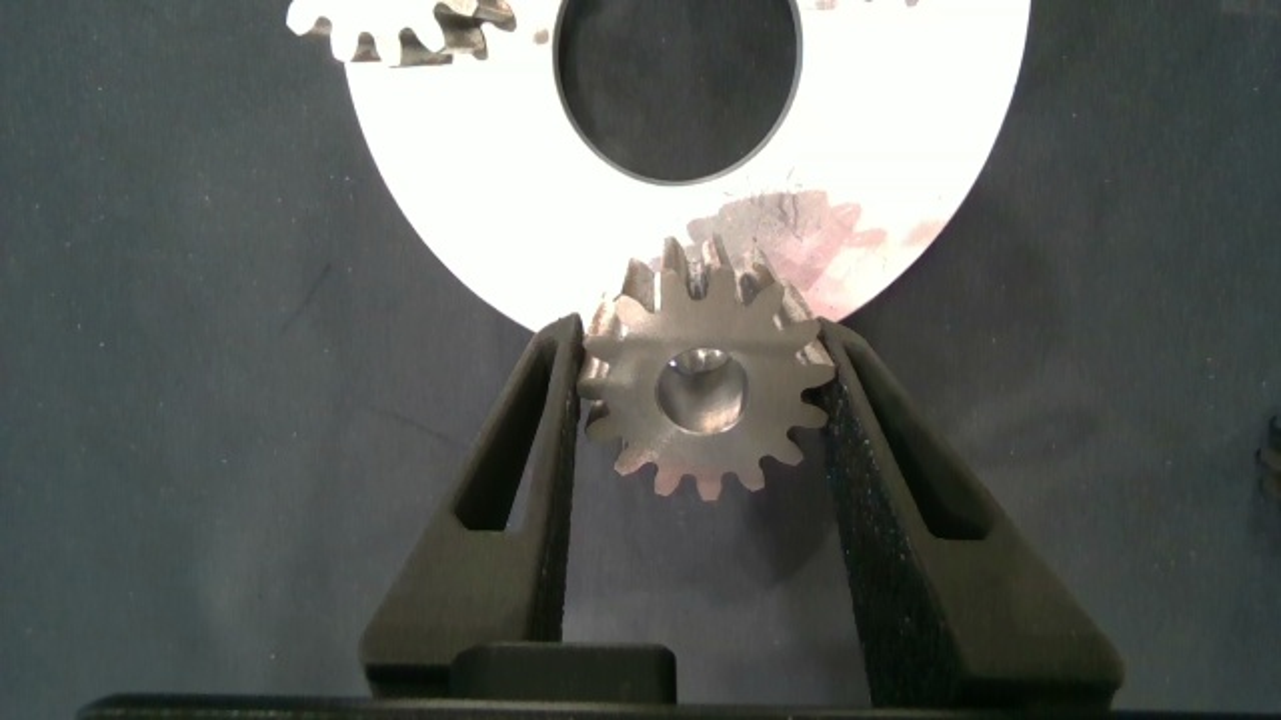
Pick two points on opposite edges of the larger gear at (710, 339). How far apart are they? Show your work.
Real span ≈ 4.2 cm
Edges: (695, 480), (721, 245)
Span in pixels = sqrt((721 - 695)^2 + (480 - 245)^2) = 236 px
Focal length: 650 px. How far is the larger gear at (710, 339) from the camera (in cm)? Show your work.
Depth = focal length * real span / span in pixels = 650 * 4.2 / 236 = 11.6 cm
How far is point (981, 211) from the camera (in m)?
0.156
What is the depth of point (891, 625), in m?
0.083
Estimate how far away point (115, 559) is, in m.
0.211
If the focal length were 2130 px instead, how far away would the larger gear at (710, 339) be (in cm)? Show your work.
Depth = focal length * real span / span in pixels = 2130 * 4.2 / 236 = 37.9 cm
